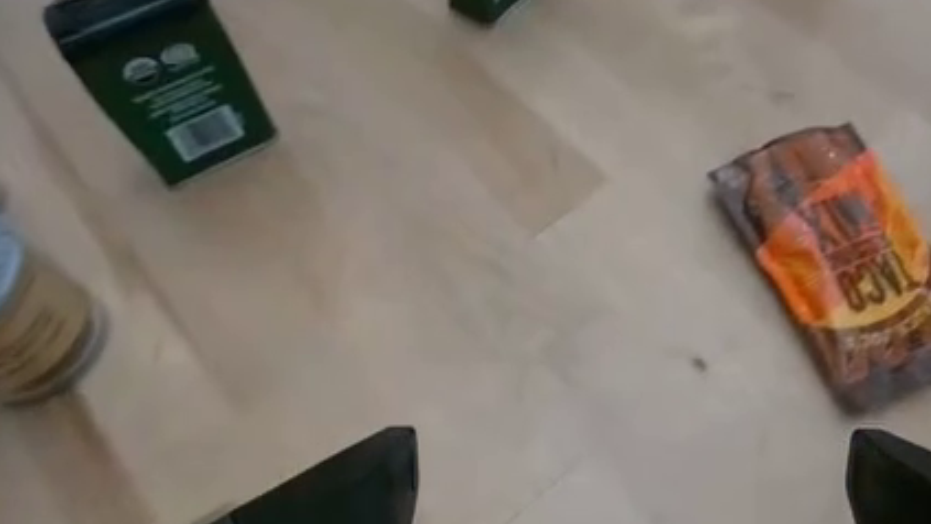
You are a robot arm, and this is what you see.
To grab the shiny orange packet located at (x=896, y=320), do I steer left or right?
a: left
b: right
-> b
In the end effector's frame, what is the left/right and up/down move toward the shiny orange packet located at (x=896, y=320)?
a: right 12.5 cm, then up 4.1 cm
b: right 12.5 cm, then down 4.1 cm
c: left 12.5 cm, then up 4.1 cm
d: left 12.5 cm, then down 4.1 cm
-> b
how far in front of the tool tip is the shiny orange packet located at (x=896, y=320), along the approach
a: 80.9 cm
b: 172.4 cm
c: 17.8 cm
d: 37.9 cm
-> c
